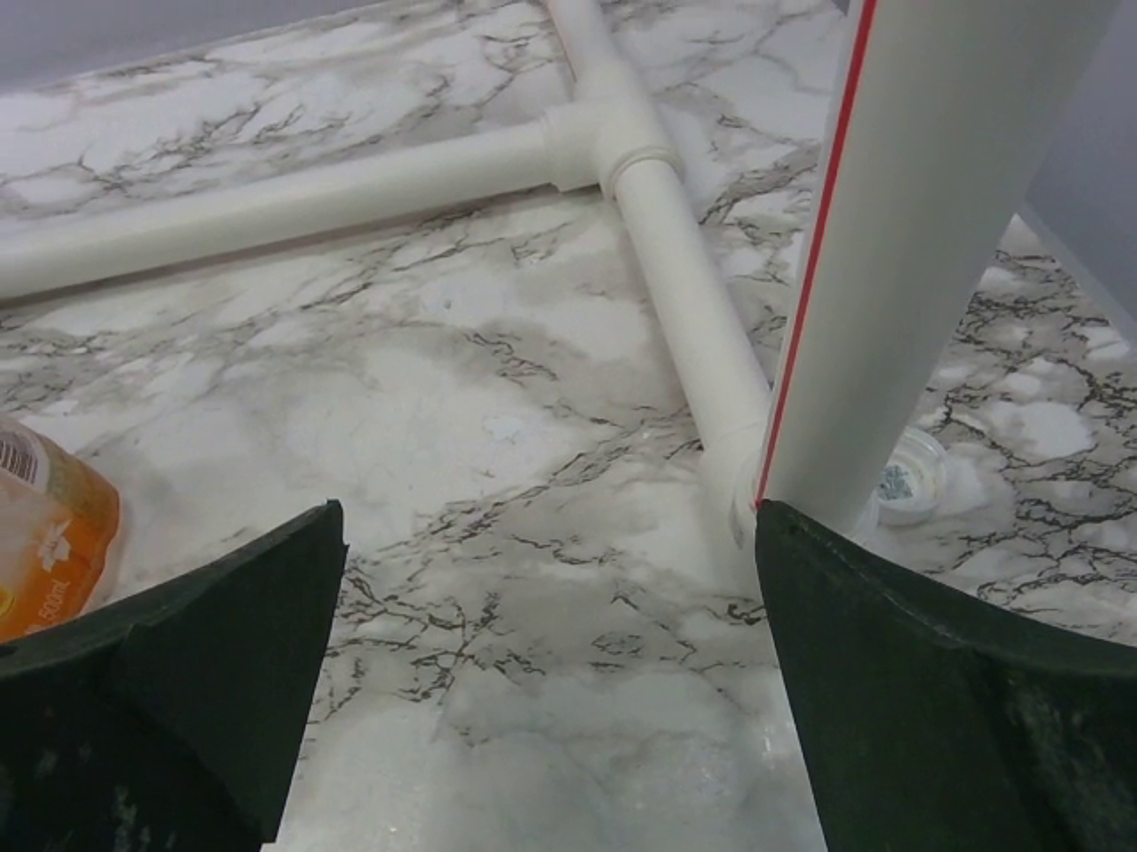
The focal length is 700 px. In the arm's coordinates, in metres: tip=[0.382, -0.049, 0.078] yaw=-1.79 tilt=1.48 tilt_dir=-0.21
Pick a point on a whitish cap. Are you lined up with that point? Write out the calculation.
Whitish cap: pixel (914, 473)
Going straight down, the gripper lands at: (578, 626)
Error right in the picture ≈ 0.104 m
Error up in the picture ≈ 0.041 m
Picture right, in the arm's axes = (cos(yaw), sin(yaw)) = (cos(-1.79), sin(-1.79)) = (-0.217, -0.976)
Picture up, in the arm's axes = (-sin(yaw), cos(yaw)) = (0.976, -0.217)
Move = error right · picture right + error up · picture up = 0.104 · (-0.217, -0.976) + 0.041 · (0.976, -0.217) = (0.017, -0.110) m
Target = tip + move = (0.382, -0.049) + (0.017, -0.110) = (0.399, -0.159) m
Length of the move = √(0.017² + (-0.110)²) = 0.111 m
Lined up (within 0.02 m)? 0.111 ≥ 0.02, so no
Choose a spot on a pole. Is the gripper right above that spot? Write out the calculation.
Pole: pixel (924, 233)
Going straight down, the gripper lands at: (578, 626)
Error right in the picture ≈ 0.057 m
Error up in the picture ≈ -0.003 m
Picture right, in the arm's axes = (cos(yaw), sin(yaw)) = (cos(-1.79), sin(-1.79)) = (-0.217, -0.976)
Picture up, in the arm's axes = (-sin(yaw), cos(yaw)) = (0.976, -0.217)
Move = error right · picture right + error up · picture up = 0.057 · (-0.217, -0.976) + (-0.003) · (0.976, -0.217) = (-0.015, -0.055) m
Target = tip + move = (0.382, -0.049) + (-0.015, -0.055) = (0.367, -0.104) m
Length of the move = √((-0.015)² + (-0.055)²) = 0.057 m
Lined up (within 0.02 m)? 0.057 ≥ 0.02, so no
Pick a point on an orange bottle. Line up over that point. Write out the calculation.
Orange bottle: pixel (45, 533)
Going straight down, the gripper lands at: (578, 626)
Error right in the picture ≈ -0.150 m
Error up in the picture ≈ 0.020 m
Picture right, in the arm's axes = (cos(yaw), sin(yaw)) = (cos(-1.79), sin(-1.79)) = (-0.217, -0.976)
Picture up, in the arm's axes = (-sin(yaw), cos(yaw)) = (0.976, -0.217)
Move = error right · picture right + error up · picture up = -0.150 · (-0.217, -0.976) + 0.020 · (0.976, -0.217) = (0.052, 0.142) m
Target = tip + move = (0.382, -0.049) + (0.052, 0.142) = (0.434, 0.093) m
Length of the move = √(0.052² + 0.142²) = 0.151 m
Already lined up (within 0.02 m)? 0.151 ≥ 0.02, so no
